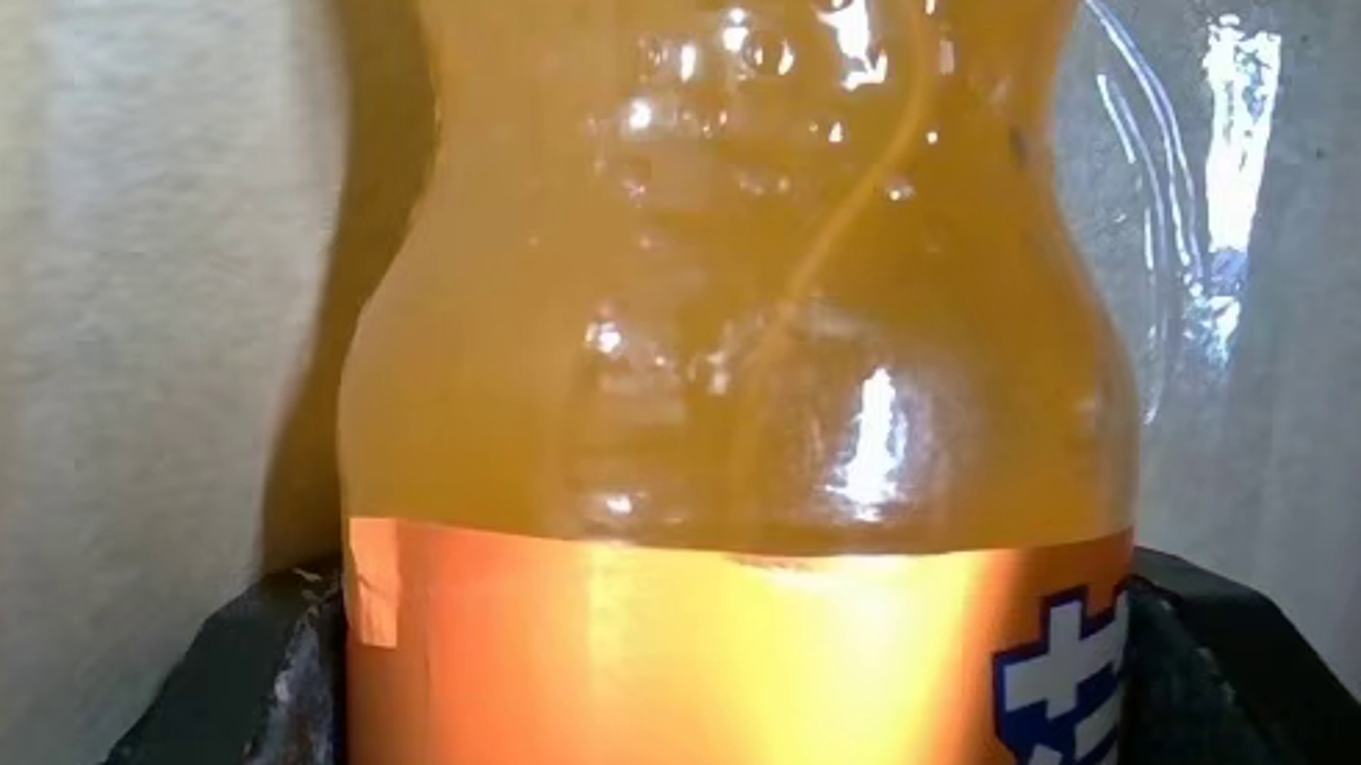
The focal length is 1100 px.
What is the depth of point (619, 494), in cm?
6.5
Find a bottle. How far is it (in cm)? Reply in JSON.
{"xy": [738, 397], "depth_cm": 6.5}
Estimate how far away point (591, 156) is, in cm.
6.9
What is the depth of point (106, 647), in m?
0.088
